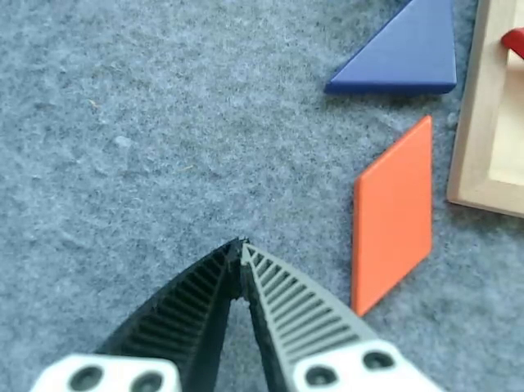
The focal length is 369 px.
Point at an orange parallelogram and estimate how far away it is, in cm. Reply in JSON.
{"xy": [393, 216], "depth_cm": 12.7}
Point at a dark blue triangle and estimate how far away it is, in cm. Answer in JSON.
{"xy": [409, 53], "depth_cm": 13.1}
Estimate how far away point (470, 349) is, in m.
0.131
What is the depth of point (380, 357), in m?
0.076
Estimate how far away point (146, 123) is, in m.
0.138
